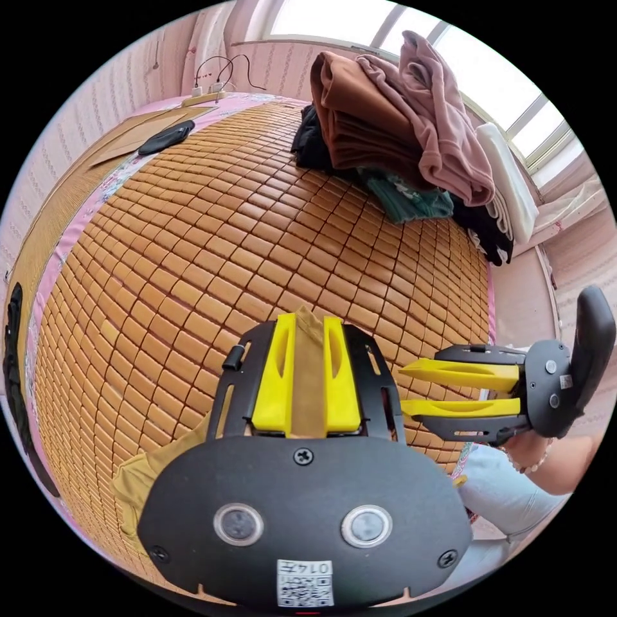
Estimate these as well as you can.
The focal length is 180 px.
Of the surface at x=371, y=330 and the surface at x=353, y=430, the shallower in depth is the surface at x=353, y=430.
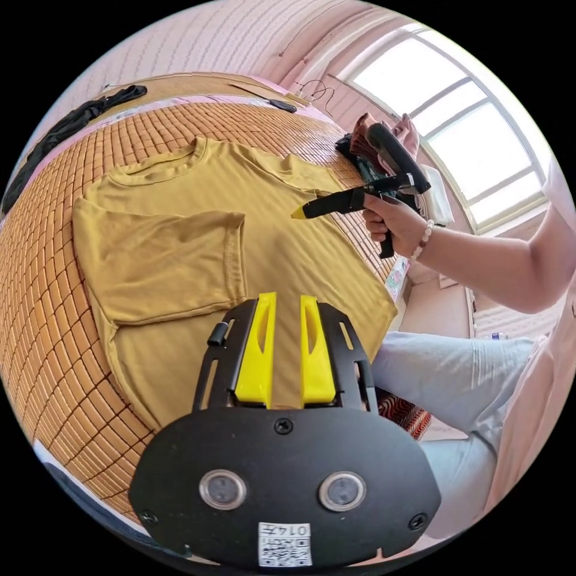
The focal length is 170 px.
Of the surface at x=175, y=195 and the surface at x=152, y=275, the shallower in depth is the surface at x=152, y=275.
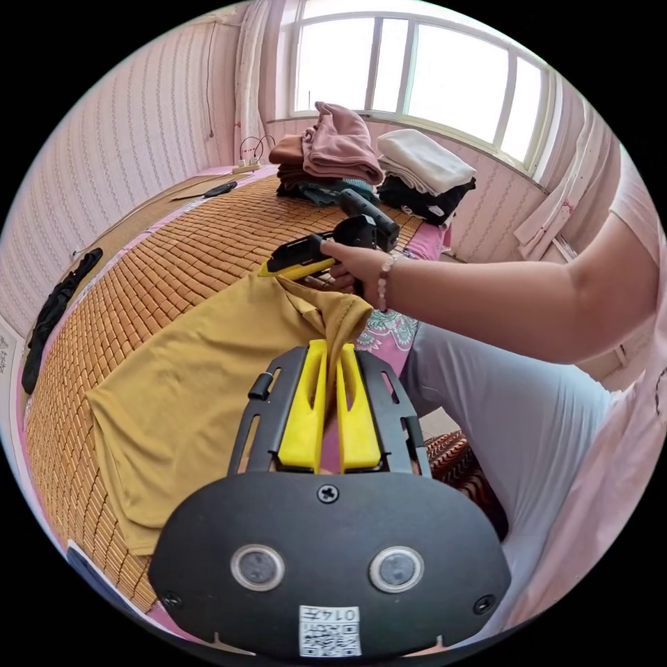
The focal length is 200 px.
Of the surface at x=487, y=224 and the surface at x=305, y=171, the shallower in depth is the surface at x=305, y=171.
